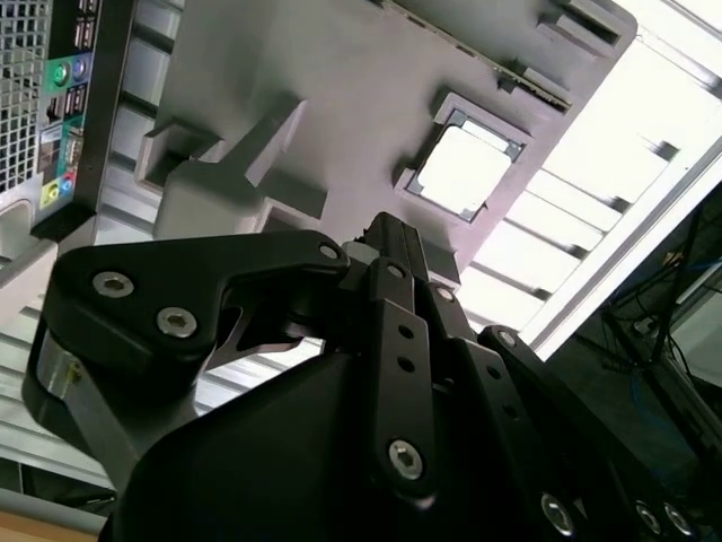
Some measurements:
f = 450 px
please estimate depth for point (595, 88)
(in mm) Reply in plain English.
Point (595, 88) sits 245 mm from the camera.
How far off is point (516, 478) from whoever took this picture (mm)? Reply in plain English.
The camera sees point (516, 478) at a depth of 67 mm.
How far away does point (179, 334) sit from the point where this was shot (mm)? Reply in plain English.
The distance from the camera to point (179, 334) is 70 mm.
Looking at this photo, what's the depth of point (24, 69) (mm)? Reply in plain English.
Point (24, 69) is at a depth of 191 mm.
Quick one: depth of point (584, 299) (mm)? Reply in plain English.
In camera coordinates, point (584, 299) has a depth of 327 mm.
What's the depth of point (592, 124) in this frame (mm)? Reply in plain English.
The camera depth at point (592, 124) is 260 mm.
